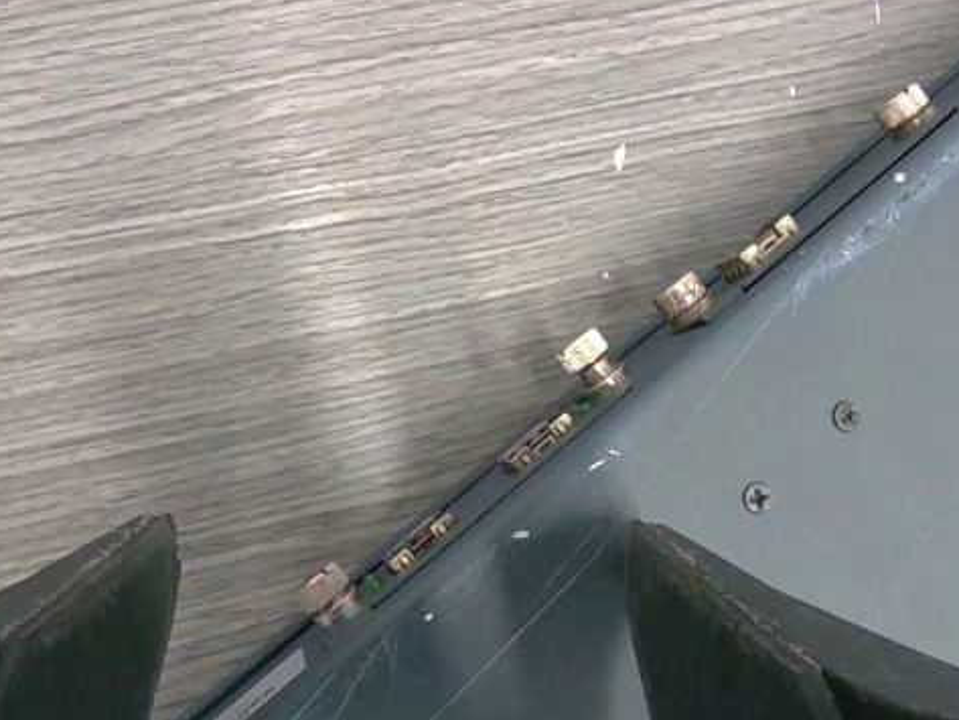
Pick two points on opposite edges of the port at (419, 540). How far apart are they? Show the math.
Actual span ≈ 1.6 cm
Endpoints: (390, 570), (449, 512)
Apparent span = sqrt((449 - 390)^2 + (570 - 512)^2) = 83 px
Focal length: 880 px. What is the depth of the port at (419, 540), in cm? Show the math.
Depth = focal length * actual span / apparent span = 880 * 1.6 / 83 = 17.0 cm
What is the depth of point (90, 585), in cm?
11.0
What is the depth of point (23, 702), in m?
0.091
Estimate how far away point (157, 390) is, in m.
0.184
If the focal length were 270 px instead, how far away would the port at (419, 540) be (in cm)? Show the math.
Depth = focal length * actual span / apparent span = 270 * 1.6 / 83 = 5.2 cm
